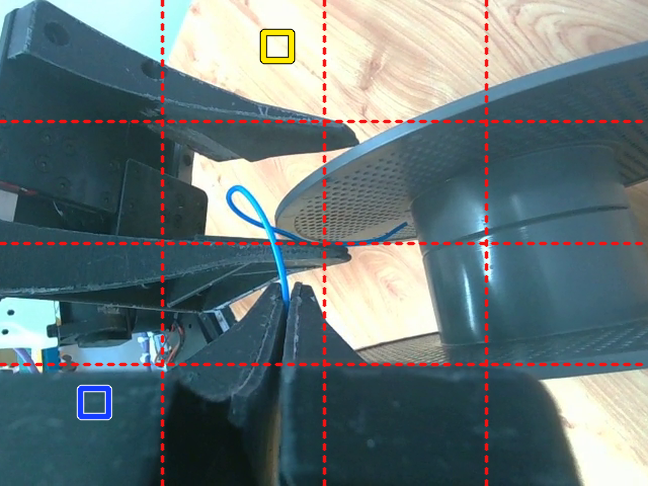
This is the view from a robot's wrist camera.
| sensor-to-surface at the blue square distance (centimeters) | 3.1 |
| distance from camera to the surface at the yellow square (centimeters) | 43.8 |
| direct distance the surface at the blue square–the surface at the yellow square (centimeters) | 46.0 |
